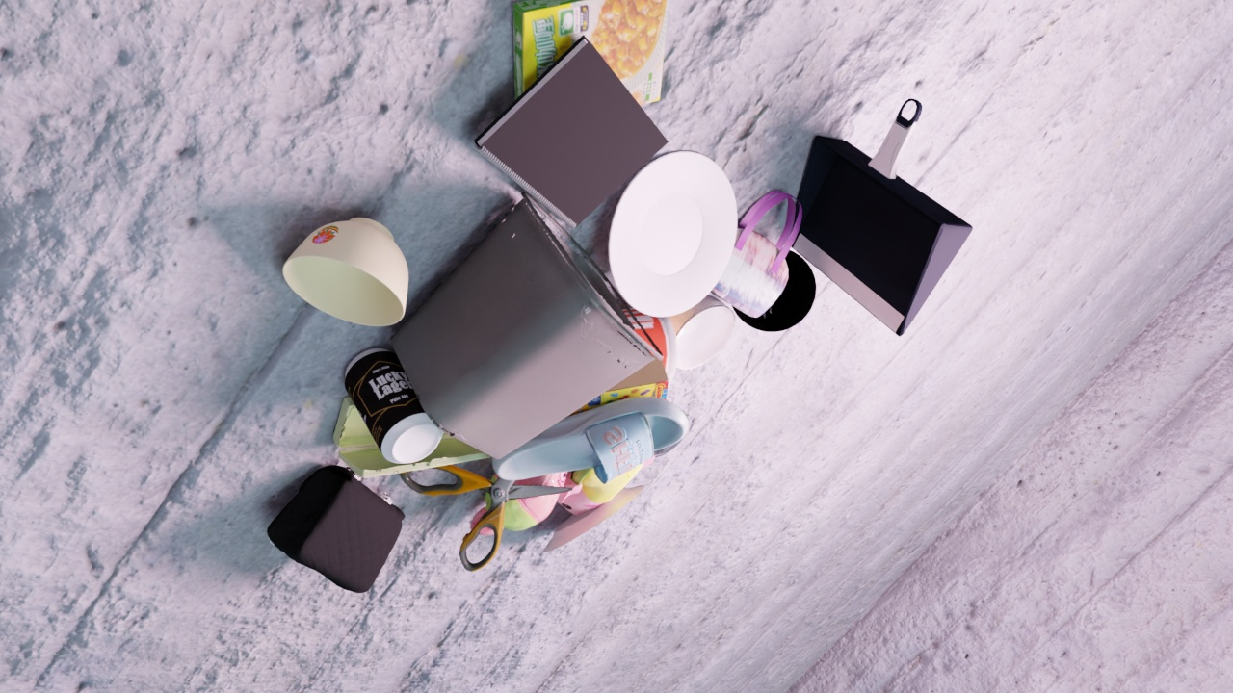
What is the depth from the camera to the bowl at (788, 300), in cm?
129.3
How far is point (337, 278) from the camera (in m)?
0.82
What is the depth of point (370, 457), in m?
1.03
